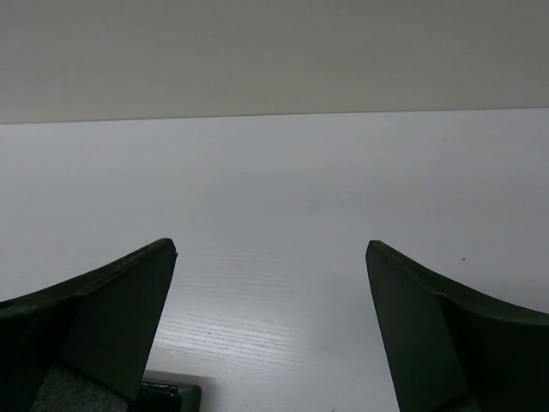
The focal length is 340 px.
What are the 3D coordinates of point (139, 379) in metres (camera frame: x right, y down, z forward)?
(-0.049, 0.061, 0.115)

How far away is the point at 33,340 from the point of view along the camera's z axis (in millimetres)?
66

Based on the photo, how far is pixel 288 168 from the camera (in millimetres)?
432

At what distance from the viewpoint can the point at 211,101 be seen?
1.446ft

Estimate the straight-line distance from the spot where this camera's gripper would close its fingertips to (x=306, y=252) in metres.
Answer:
0.25

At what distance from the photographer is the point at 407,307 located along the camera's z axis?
9.9 cm

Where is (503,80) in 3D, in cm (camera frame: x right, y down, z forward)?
(23.8, -13.2, 35.7)

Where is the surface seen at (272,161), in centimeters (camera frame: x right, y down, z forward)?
(-1.3, -5.4, 43.9)

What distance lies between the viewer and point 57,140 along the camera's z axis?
518 mm

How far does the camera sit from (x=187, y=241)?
0.42 metres

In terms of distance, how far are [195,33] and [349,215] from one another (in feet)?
0.84

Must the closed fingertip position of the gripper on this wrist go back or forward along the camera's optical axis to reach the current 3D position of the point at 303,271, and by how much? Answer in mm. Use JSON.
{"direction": "forward", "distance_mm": 238}

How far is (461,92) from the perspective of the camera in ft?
1.25

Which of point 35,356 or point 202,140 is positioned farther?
point 202,140

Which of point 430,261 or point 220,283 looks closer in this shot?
point 430,261

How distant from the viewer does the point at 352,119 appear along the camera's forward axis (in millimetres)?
438

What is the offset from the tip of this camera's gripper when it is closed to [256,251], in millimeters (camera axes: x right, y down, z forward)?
(-26, 38, 256)

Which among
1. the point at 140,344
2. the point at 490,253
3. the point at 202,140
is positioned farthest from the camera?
the point at 202,140

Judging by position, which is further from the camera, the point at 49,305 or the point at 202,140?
the point at 202,140

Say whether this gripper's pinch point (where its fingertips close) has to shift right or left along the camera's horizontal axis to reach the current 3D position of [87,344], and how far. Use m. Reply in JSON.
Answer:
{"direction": "left", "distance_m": 0.043}

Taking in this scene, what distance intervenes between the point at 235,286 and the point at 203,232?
81 millimetres

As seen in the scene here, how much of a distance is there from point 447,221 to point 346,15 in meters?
0.24

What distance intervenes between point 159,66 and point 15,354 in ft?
1.26

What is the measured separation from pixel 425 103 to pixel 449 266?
0.641 feet

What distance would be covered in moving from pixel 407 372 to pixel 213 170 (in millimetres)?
385

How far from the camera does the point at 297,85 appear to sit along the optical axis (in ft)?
1.29

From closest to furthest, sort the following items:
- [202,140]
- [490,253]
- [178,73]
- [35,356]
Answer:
[35,356] → [490,253] → [178,73] → [202,140]
